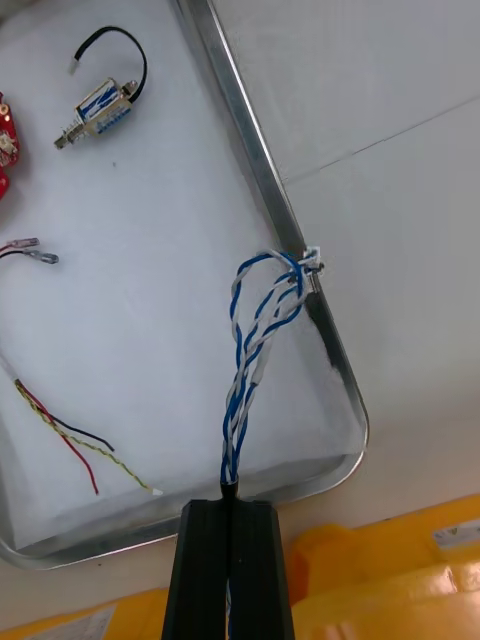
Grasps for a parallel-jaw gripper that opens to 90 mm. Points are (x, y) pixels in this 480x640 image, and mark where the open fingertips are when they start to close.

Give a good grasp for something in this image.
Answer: [[78, 90], [117, 146]]

